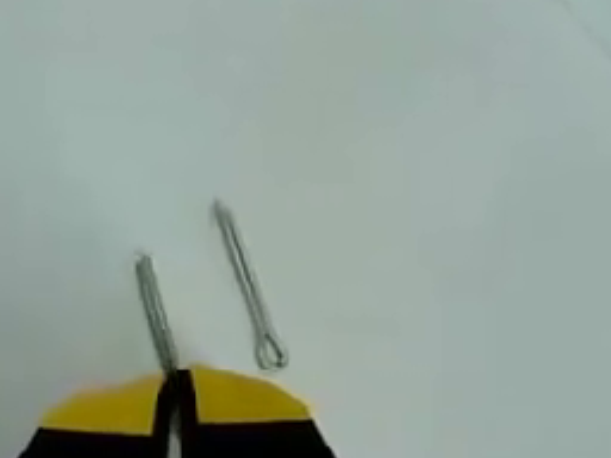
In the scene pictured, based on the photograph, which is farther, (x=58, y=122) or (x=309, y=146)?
(x=309, y=146)

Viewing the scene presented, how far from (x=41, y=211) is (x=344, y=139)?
105 millimetres

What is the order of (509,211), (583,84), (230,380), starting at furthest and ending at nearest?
(583,84), (509,211), (230,380)

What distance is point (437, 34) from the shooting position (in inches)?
8.59

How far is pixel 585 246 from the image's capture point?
0.627ft

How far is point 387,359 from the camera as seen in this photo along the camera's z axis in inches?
5.89

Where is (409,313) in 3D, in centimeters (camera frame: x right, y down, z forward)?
(3.4, 2.7, 15.7)

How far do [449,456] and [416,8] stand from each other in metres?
0.189

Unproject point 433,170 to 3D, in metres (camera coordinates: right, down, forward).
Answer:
(0.048, -0.020, 0.183)

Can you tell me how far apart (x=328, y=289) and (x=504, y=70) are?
0.472 feet

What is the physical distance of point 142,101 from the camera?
16.1cm

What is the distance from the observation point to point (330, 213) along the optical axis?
164 mm

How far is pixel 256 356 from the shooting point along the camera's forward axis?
138 millimetres

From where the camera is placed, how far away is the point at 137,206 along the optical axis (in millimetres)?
146

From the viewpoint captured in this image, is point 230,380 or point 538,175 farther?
point 538,175

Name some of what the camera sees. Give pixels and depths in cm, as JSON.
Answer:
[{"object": "cotter pin", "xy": [156, 313], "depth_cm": 13.5}]

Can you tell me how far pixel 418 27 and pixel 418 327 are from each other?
135 millimetres

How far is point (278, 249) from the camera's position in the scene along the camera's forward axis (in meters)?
0.154
